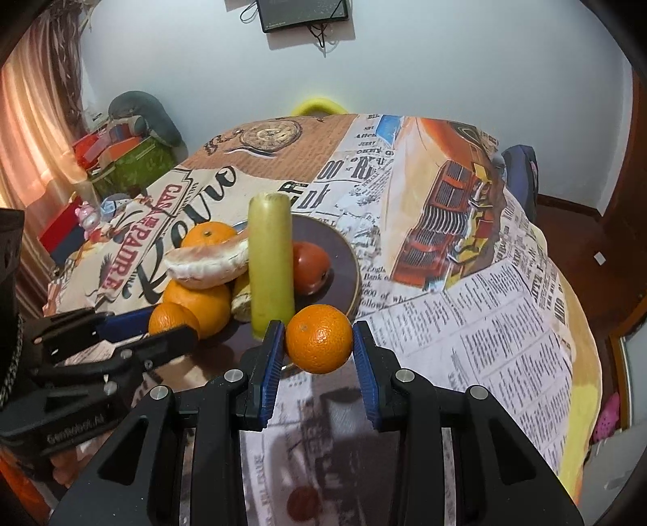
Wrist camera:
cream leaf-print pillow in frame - false
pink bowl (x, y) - can't see any pink bowl
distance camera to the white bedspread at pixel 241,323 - no white bedspread visible
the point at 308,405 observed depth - 16.3 centimetres
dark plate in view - true
